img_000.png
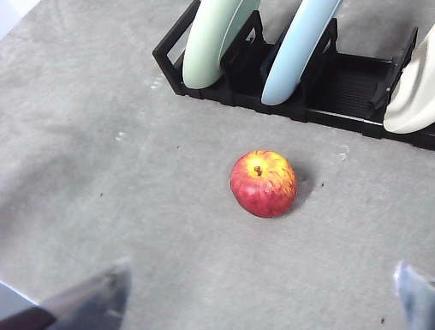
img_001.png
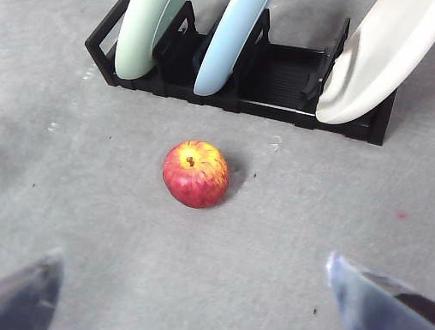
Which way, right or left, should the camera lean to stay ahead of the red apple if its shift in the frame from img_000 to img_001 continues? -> Left.
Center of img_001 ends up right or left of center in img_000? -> Right.
